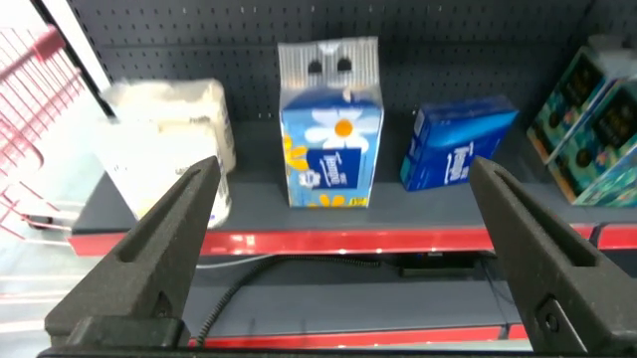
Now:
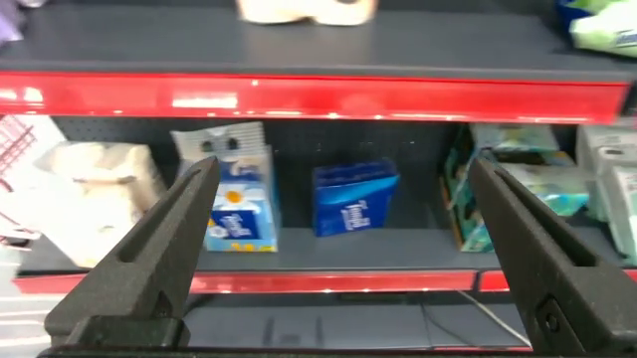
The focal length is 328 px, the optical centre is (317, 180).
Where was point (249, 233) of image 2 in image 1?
[344, 180]
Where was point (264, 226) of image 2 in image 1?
[365, 171]
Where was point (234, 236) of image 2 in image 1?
[326, 184]
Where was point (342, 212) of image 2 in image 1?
[448, 158]
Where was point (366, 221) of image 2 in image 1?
[465, 172]
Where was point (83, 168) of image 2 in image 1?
[151, 107]
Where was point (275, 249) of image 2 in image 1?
[367, 202]
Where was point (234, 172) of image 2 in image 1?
[347, 97]
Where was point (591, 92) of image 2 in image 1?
out of view
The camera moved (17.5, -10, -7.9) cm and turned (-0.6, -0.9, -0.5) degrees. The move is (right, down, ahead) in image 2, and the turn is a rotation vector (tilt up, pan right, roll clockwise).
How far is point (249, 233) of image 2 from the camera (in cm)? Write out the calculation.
In image 1: (344, 180)
Lens distortion: small
Corrected for the turn = (344, 180) rotated by (0.6, 0.9, 0.5) degrees = (349, 177)
Shift in x = 349 - 249 = 100 px
Pixels from centre = 349 - 317 = 32 px
Depth = (focal length × move right - pixels from centre × move ahead) / shift = (328 × 17.5 - 32 × (-7.9)) / 100 = (5740 - (-252.8)) / 100 = 5992.8 / 100 = 59.9 cm
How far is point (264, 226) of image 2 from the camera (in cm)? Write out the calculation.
In image 1: (365, 171)
Lens distortion: small
Corrected for the turn = (365, 171) rotated by (0.6, 0.9, 0.5) degrees = (370, 168)
Shift in x = 370 - 264 = 106 px
Pixels from centre = 370 - 317 = 53 px
Depth = (focal length × move right - pixels from centre × move ahead) / shift = (328 × 17.5 - 53 × (-7.9)) / 106 = (5740 - (-418.7)) / 106 = 6158.7 / 106 = 58.1 cm
